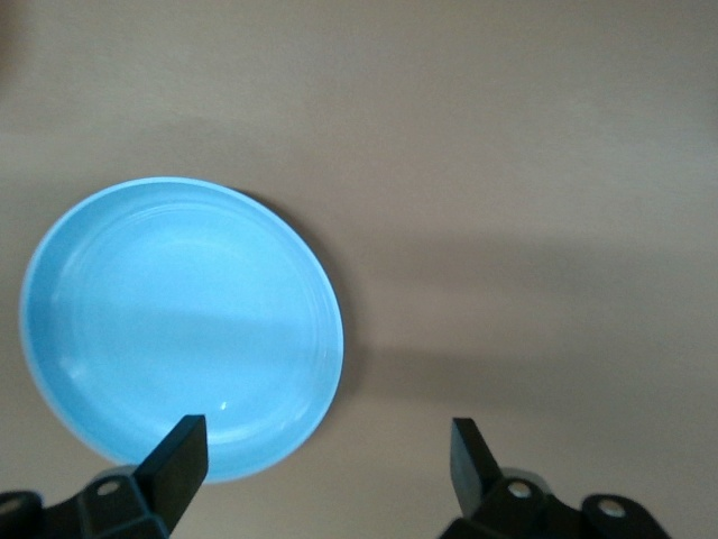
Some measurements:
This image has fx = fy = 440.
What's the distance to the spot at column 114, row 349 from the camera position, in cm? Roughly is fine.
About 29 centimetres.
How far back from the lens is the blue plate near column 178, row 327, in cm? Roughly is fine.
The blue plate near column 178, row 327 sits about 28 centimetres away.
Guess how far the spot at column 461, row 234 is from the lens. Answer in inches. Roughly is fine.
Estimated at 11 inches.
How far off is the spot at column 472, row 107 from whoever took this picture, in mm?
The depth is 255 millimetres.
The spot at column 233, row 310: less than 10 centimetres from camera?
No
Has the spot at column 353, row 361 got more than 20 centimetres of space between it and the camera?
Yes
